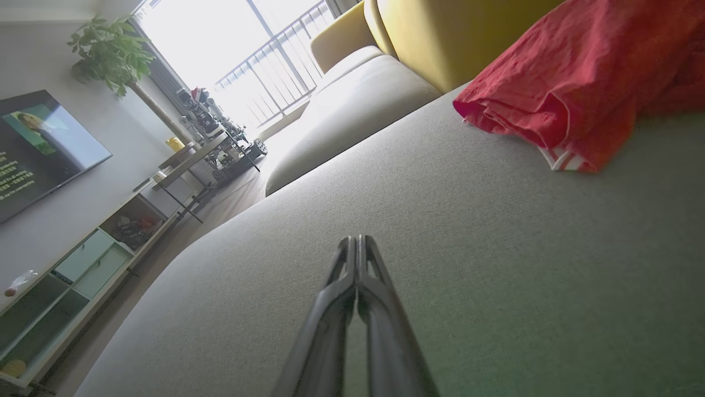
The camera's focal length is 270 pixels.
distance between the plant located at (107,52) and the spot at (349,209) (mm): 3724
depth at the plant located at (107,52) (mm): 2579
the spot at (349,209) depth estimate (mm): 323
